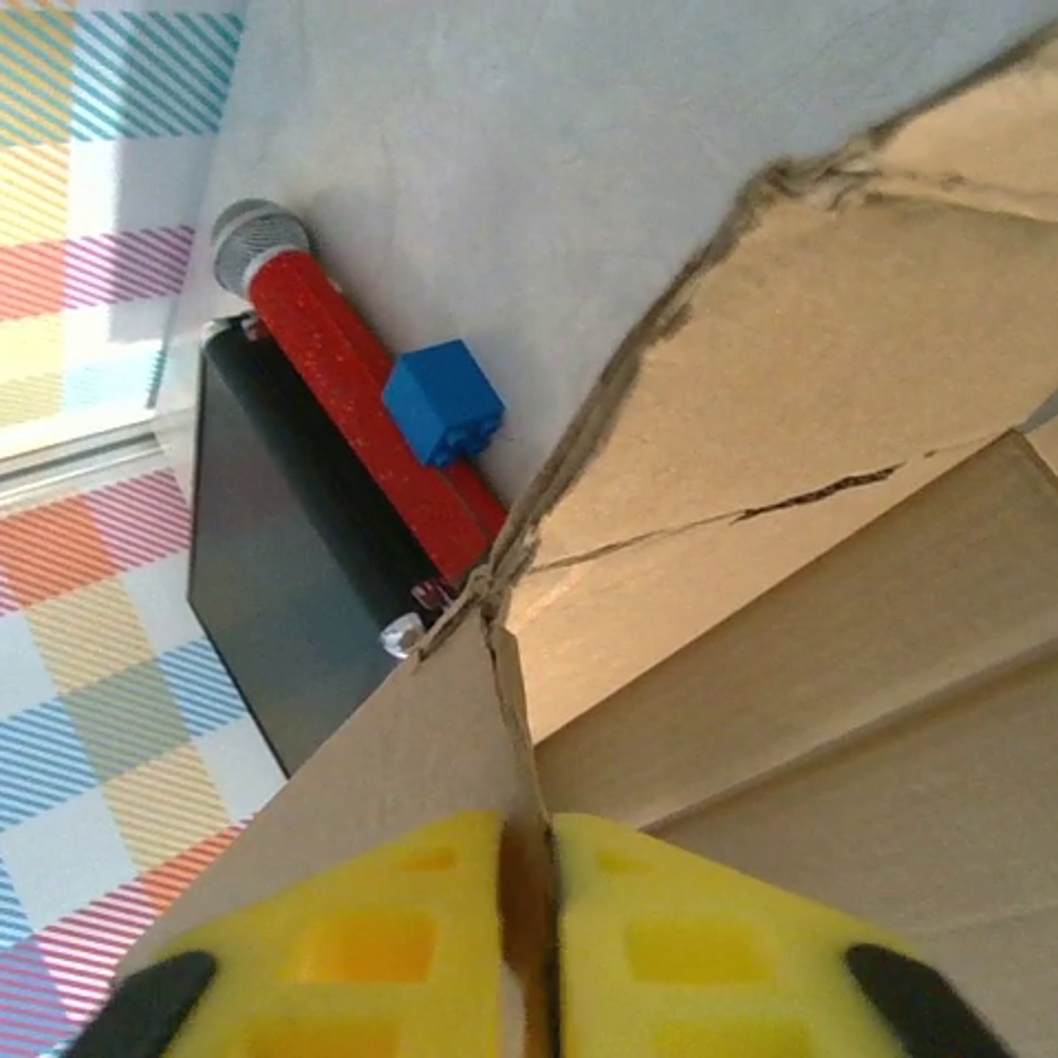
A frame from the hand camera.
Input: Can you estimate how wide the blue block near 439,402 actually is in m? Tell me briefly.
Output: roughly 0.043 metres
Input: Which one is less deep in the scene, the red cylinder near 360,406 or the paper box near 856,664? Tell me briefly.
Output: Looks like the paper box.
